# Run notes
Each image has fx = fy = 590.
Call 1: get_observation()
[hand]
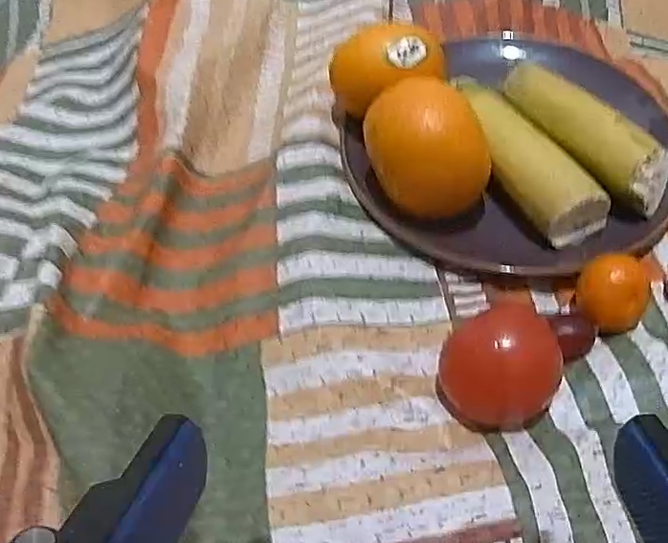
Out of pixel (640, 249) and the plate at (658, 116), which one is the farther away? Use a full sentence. Comparing pixel (640, 249) with the plate at (658, 116), the object at greater depth is the plate at (658, 116).
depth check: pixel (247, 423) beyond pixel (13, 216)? No
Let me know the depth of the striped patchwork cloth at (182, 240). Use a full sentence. The distance between the lens and the striped patchwork cloth at (182, 240) is 29.7 cm.
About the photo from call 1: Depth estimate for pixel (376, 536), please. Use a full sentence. Looking through the camera, pixel (376, 536) is about 18.7 cm away.
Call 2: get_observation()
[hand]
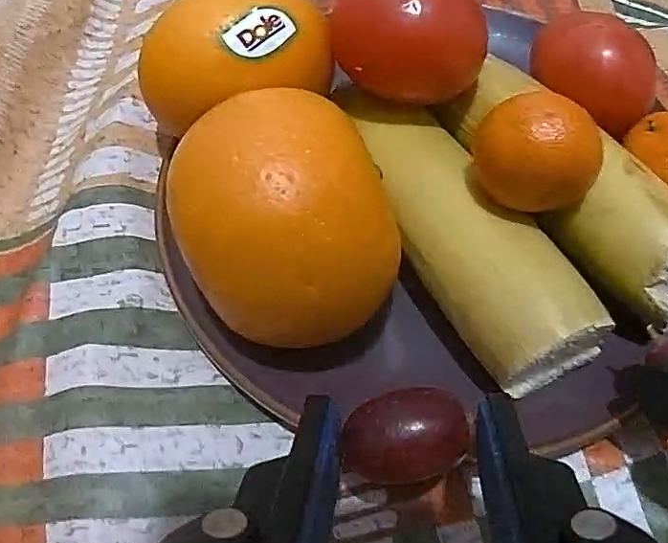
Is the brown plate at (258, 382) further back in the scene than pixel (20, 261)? No
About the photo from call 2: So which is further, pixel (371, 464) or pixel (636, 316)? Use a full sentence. Of pixel (371, 464) and pixel (636, 316), the one farther from the camera is pixel (636, 316).
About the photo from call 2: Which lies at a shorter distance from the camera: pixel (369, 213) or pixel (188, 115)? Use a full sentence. Out of pixel (369, 213) and pixel (188, 115), closest to the camera is pixel (369, 213).
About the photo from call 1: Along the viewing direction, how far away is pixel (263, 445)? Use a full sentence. Pixel (263, 445) has a depth from the camera of 22.1 cm.
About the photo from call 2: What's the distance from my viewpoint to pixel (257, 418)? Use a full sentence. The distance from the camera to pixel (257, 418) comes out to 15.7 cm.
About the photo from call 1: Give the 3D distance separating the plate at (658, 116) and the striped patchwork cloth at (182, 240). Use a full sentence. The real-world distance between the plate at (658, 116) and the striped patchwork cloth at (182, 240) is approximately 28.0 cm.
